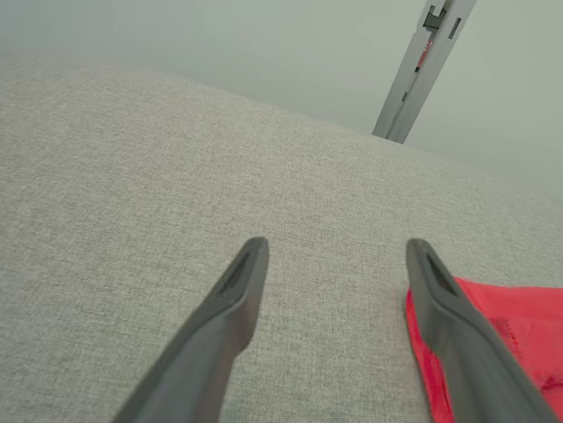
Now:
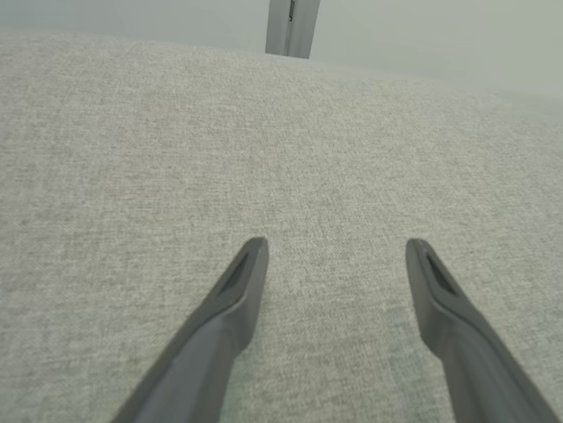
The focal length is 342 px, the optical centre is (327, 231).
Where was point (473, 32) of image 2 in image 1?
[546, 141]
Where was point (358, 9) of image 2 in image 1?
[454, 109]
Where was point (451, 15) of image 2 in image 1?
[529, 125]
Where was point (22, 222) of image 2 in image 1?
[298, 218]
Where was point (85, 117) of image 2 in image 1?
[311, 170]
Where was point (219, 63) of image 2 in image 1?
[369, 147]
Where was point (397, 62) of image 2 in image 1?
[476, 153]
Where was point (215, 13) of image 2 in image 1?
[346, 95]
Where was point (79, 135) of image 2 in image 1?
[311, 180]
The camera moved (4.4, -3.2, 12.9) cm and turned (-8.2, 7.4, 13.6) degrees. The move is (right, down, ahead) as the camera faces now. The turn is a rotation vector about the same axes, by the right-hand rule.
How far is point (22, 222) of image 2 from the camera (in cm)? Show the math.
Match in image 1: (298, 218)
Lens distortion: too large to triangulate
Depth by eye ≈ 11.0 cm
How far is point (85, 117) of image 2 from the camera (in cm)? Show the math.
Match in image 1: (311, 170)
Lens distortion: too large to triangulate
Depth by eye ≈ 15.5 cm
